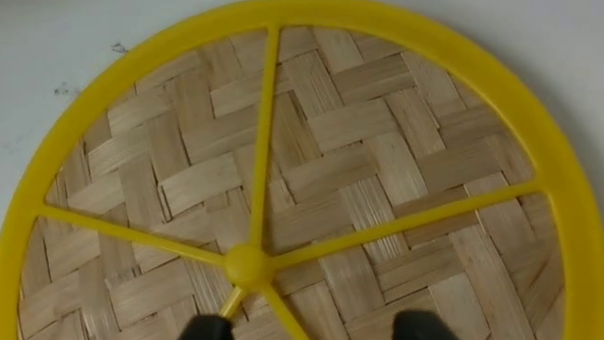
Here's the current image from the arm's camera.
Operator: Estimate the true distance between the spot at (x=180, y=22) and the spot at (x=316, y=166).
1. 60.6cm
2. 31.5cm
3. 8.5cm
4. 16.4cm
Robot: 3. 8.5cm
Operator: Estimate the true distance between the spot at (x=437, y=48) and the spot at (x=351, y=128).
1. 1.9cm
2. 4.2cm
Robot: 2. 4.2cm
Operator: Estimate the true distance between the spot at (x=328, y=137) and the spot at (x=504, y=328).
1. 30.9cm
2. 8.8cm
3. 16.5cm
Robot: 2. 8.8cm
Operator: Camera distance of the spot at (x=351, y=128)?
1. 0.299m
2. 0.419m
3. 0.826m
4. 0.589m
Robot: 1. 0.299m
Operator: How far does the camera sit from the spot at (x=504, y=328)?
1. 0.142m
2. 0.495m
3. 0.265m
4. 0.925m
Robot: 3. 0.265m
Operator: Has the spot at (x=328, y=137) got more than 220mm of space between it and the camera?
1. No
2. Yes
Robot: 2. Yes
